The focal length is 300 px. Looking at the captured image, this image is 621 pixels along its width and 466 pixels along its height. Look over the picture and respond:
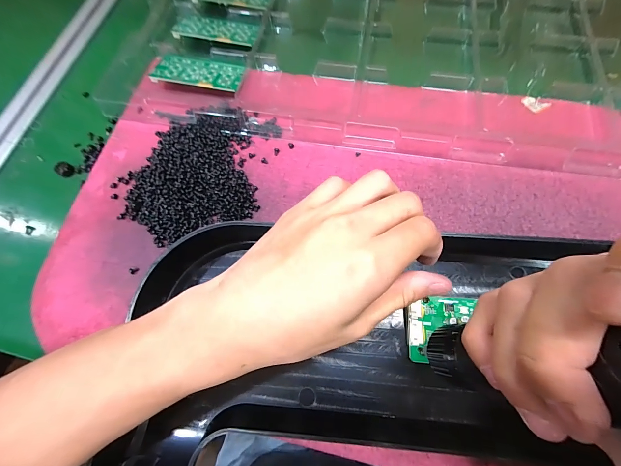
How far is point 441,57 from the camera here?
0.355 meters

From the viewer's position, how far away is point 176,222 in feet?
0.853

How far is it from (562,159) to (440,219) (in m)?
0.131

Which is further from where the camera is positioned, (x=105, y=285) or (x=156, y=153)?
(x=156, y=153)

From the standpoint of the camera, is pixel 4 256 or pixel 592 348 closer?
pixel 592 348

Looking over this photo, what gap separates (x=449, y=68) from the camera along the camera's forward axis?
1.158 ft

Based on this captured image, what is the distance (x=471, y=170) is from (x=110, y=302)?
336 millimetres

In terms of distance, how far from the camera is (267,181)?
28.3cm

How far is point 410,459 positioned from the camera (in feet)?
0.665

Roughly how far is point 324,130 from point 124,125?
206mm

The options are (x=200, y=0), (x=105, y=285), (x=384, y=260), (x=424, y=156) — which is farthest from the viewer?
(x=200, y=0)

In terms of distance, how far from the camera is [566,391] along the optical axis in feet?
0.275

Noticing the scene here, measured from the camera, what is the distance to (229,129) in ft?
0.981

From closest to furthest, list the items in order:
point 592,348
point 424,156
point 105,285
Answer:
point 592,348 < point 105,285 < point 424,156

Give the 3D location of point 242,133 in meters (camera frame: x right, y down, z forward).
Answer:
(-0.068, -0.100, 0.299)

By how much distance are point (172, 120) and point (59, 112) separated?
0.418ft

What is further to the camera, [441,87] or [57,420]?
[441,87]

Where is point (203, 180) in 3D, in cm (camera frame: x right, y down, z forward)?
(-9.9, -4.9, 27.8)

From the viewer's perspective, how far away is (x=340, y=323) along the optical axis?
14.4cm

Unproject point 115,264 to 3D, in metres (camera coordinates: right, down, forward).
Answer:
(-0.167, 0.027, 0.256)

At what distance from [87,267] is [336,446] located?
0.244 m

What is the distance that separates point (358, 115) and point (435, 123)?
3.00 inches

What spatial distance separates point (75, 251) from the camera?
26.1cm
